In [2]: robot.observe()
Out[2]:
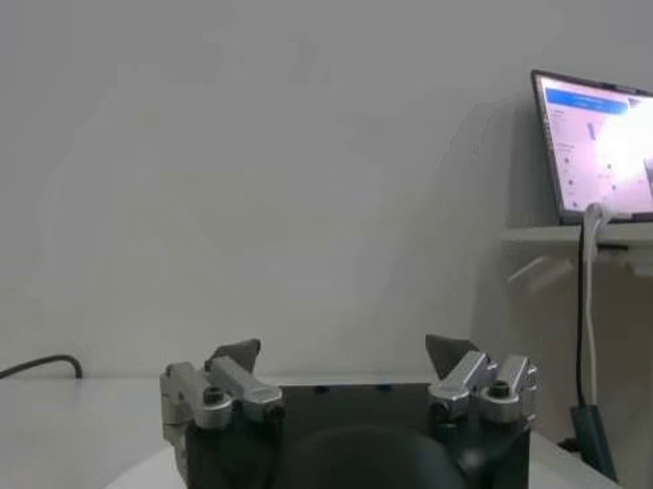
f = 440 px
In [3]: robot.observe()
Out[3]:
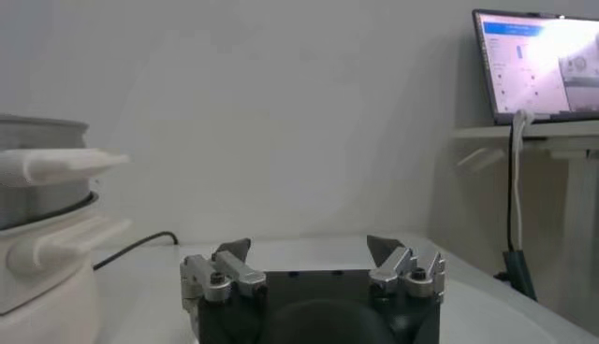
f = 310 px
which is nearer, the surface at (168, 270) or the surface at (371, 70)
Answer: The surface at (168, 270).
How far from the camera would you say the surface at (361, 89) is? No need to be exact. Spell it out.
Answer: Sixty-six centimetres.
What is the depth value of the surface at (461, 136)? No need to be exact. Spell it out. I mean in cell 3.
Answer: Sixty-three centimetres.
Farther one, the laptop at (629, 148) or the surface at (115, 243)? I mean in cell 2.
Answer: The laptop at (629, 148).
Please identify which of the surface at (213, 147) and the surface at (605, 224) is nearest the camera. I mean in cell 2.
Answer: The surface at (605, 224).
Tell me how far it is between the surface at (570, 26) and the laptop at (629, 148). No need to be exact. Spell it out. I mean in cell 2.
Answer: Twenty-four centimetres.
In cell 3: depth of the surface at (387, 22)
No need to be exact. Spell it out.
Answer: Sixty-six centimetres.
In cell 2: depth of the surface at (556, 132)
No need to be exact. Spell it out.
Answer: Sixty-six centimetres.
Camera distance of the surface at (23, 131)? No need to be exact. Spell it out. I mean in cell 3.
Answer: Twenty-three centimetres.
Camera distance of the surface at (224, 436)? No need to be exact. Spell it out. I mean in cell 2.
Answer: Thirteen centimetres.
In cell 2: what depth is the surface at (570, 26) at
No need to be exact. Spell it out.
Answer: Seventy-five centimetres.
